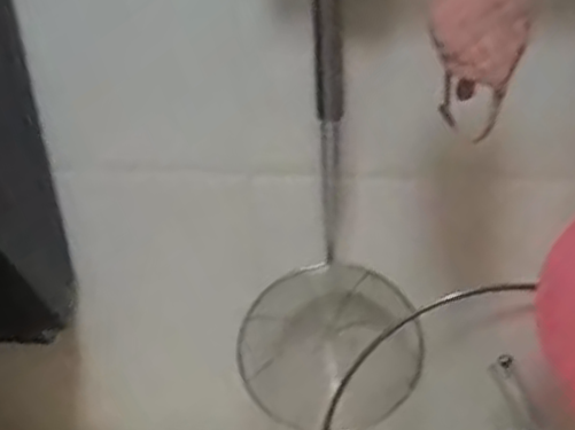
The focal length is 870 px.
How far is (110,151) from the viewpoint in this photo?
2.442 ft

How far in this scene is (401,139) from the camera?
688 mm

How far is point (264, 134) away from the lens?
68.1 centimetres

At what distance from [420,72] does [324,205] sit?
5.04 inches

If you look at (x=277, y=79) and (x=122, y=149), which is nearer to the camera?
(x=277, y=79)

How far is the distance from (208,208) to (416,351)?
222mm

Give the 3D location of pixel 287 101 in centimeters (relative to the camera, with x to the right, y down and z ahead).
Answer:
(0.0, -8.5, 65.6)

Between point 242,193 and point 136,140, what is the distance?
10.1 cm

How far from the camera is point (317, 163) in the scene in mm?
663

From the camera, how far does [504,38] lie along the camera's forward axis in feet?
1.70

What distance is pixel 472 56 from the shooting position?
512 mm

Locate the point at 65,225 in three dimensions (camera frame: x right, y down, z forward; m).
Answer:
(-0.196, 0.009, 0.780)

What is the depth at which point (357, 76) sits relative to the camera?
0.67 meters

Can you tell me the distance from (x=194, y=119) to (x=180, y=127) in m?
0.02

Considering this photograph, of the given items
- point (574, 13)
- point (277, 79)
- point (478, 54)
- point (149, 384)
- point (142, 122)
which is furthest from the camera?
point (149, 384)

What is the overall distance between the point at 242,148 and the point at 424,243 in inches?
6.77

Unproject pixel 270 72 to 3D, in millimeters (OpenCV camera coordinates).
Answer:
(-13, -106, 654)

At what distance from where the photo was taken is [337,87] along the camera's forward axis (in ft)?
2.00

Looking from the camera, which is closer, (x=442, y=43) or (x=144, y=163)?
(x=442, y=43)

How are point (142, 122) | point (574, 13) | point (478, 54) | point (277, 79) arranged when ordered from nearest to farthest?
1. point (478, 54)
2. point (574, 13)
3. point (277, 79)
4. point (142, 122)

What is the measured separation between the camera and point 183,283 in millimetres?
774

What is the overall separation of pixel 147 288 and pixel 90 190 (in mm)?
100
